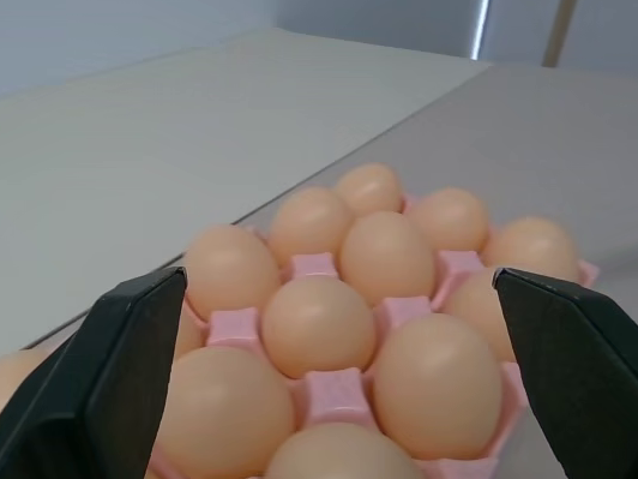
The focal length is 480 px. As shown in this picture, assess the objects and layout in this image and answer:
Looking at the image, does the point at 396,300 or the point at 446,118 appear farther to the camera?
the point at 446,118

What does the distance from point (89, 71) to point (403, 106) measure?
0.383 metres

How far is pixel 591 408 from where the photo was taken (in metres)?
0.072

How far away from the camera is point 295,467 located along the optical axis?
0.372 feet

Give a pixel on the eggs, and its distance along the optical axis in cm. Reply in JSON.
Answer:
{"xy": [318, 327], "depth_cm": 15.3}

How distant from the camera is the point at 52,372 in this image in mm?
62

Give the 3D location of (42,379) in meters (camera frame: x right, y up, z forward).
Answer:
(-0.038, -0.019, 0.062)

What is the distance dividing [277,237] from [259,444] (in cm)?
10.5

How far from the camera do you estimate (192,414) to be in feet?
0.405

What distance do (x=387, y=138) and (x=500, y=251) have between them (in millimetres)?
226

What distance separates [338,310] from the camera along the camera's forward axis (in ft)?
0.519

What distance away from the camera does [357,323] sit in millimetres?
160

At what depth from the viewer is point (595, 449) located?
71mm

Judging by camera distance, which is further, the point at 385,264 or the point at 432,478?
the point at 385,264

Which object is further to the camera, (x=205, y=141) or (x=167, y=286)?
(x=205, y=141)

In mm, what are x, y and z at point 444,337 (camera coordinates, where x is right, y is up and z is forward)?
(38, -30, 144)

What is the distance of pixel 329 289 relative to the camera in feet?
0.534

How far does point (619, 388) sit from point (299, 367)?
0.100 meters
